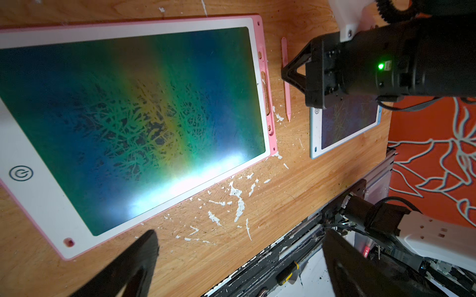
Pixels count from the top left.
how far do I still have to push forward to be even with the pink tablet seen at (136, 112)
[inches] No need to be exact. Roughly 4 in
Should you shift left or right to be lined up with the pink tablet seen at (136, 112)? Left
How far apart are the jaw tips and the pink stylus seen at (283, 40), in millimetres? Roughly 256 mm
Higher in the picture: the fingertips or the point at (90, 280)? The fingertips
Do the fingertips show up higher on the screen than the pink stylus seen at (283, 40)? No
